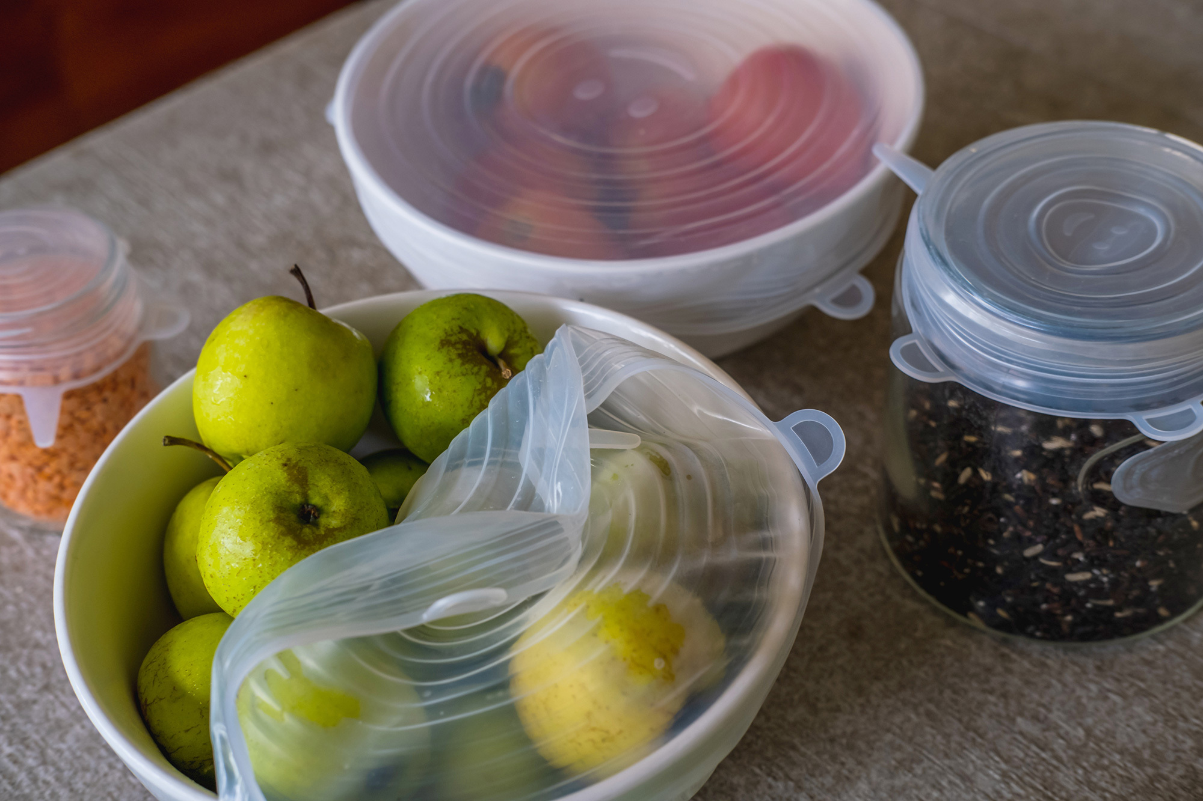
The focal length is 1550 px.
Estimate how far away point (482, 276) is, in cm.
70.2
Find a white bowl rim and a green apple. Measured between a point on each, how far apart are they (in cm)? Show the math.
White bowl rim: at (595, 789), depth ≈ 50.4 cm
Green apple: at (333, 724), depth ≈ 51.9 cm
Offset in the image plane ≈ 8.9 cm
Depth offset = 51.9 - 50.4 = 1.5 cm
Straight-line distance = sqrt(offset in the image plane^2 + depth offset^2) = sqrt(8.9^2 + 1.5^2) = 9.0 cm
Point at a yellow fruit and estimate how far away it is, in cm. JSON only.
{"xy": [611, 671], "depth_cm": 52.8}
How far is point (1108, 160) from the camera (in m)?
0.615
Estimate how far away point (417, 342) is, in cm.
63.4
